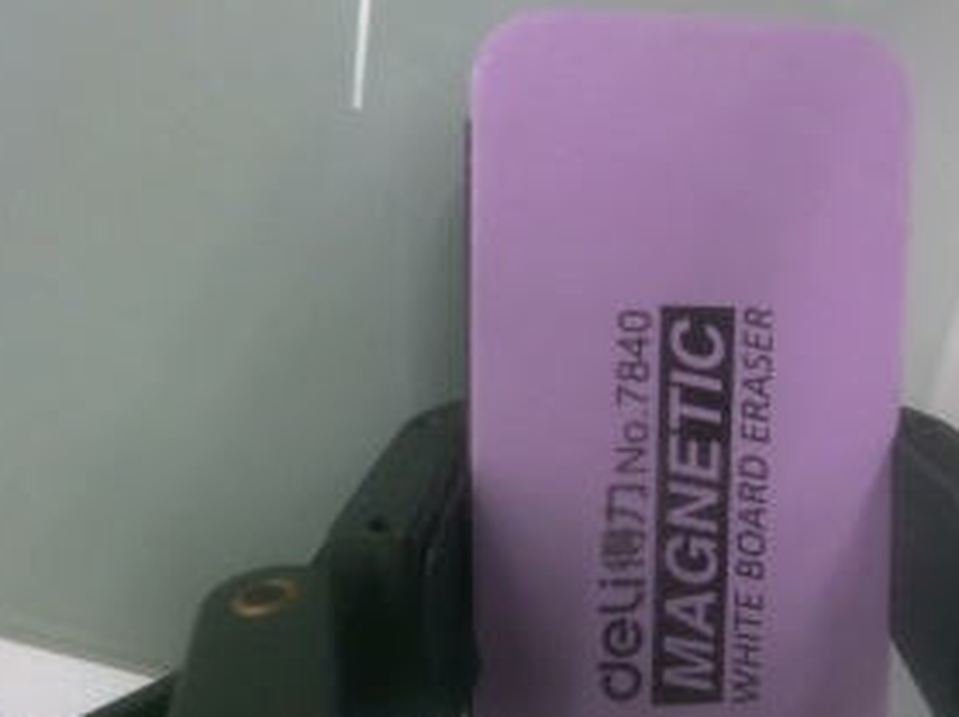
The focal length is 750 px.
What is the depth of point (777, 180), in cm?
8.1
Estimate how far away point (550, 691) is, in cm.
8.3
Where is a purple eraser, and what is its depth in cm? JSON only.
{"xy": [695, 143], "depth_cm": 8.0}
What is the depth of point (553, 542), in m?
0.08
